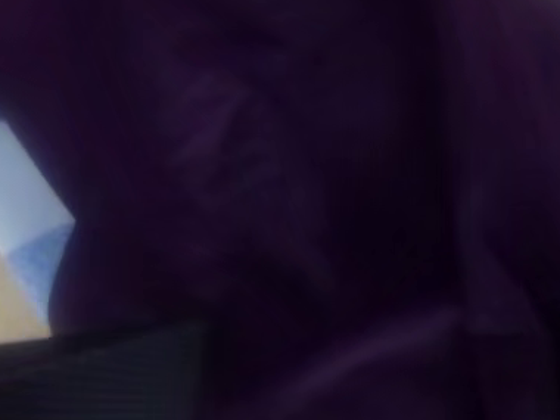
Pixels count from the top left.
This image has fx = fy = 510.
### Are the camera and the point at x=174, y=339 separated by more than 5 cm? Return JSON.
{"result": true}

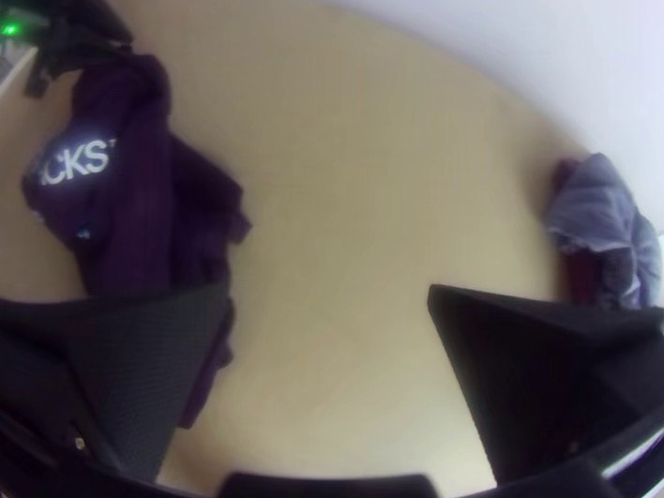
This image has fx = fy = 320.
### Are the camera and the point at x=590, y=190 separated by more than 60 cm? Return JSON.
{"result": false}

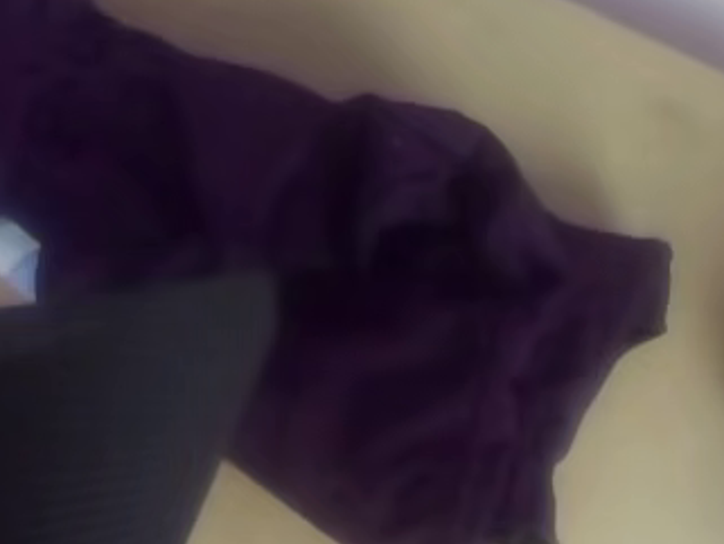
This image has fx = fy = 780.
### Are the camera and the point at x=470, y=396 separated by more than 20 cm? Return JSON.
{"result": true}

